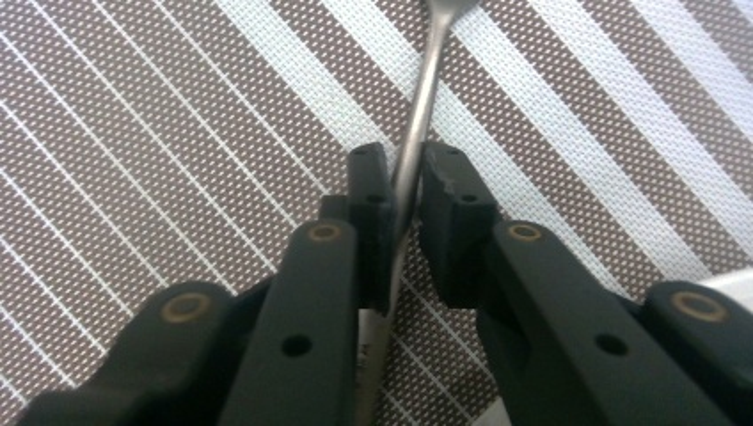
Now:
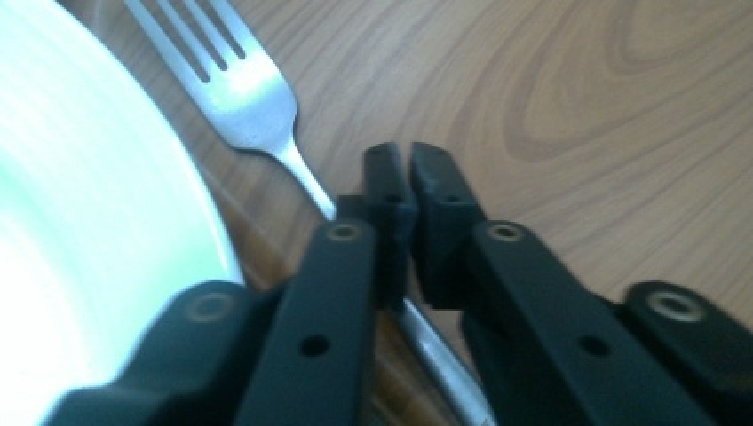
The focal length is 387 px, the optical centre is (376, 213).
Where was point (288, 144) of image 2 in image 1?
out of view
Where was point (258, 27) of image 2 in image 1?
out of view
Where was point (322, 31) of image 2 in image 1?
out of view
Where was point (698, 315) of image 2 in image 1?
on the gripper
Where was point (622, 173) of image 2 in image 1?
out of view
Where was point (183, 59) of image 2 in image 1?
out of view
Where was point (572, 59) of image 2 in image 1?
out of view
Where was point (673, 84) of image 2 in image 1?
out of view
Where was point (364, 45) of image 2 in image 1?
out of view
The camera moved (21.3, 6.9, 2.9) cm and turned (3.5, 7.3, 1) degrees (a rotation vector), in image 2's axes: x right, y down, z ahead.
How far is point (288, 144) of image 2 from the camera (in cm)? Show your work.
Match in image 1: out of view, so can't triangulate
Depth by eye: about 10.6 cm
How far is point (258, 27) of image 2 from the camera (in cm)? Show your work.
Match in image 1: out of view, so can't triangulate
Depth by eye: about 10.7 cm
